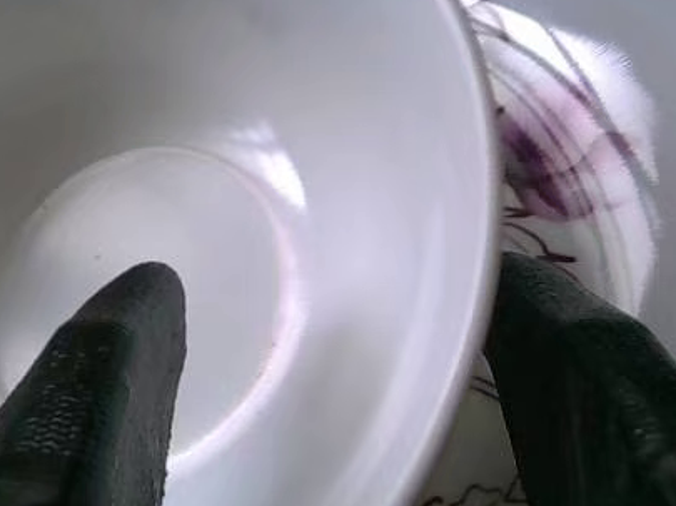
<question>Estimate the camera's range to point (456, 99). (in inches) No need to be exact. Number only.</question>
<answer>3</answer>
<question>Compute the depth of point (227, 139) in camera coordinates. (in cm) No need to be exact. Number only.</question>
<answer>14</answer>
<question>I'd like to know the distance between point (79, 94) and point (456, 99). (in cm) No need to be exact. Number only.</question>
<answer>9</answer>
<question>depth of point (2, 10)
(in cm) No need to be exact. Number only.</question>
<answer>12</answer>
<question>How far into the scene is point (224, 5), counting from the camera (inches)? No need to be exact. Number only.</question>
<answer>5</answer>
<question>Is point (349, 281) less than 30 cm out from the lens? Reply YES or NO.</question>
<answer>YES.</answer>
